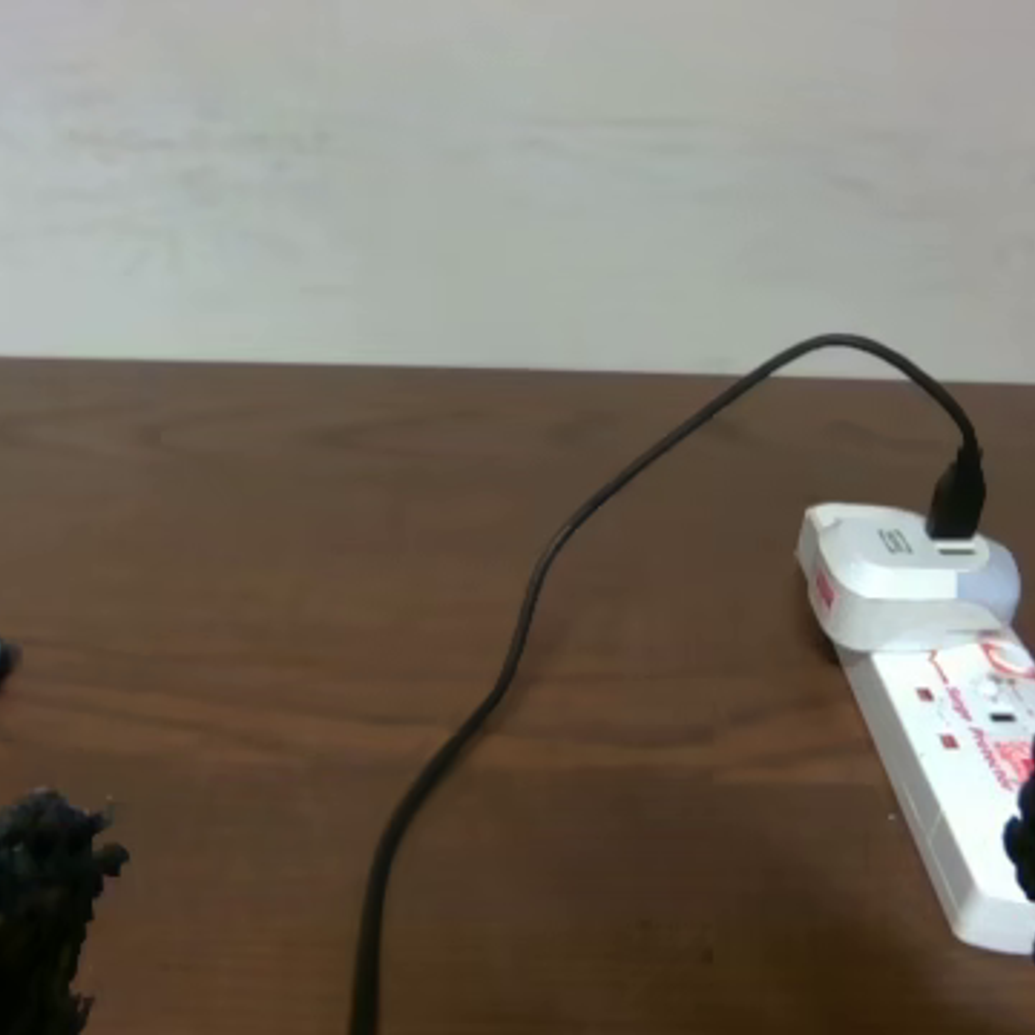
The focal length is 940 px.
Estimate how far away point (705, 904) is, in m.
0.277
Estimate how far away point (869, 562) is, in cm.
33.5
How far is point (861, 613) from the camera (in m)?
0.333
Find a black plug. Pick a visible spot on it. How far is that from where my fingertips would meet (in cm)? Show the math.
Where the fingertips would meet: pixel (518, 856), depth ≈ 9.5 cm
Black plug: pixel (961, 493), depth ≈ 33.5 cm
Ahead = object depth - fingertip depth = 33.5 - 9.5 = 24.0 cm
Right of the fingertips ≈ 15.9 cm
Down from the fingertips ≈ -4.2 cm
Total distance = √(ahead² + right² + down²) = √(24.0² + 15.9² + (-4.2)²) = 29.1 cm
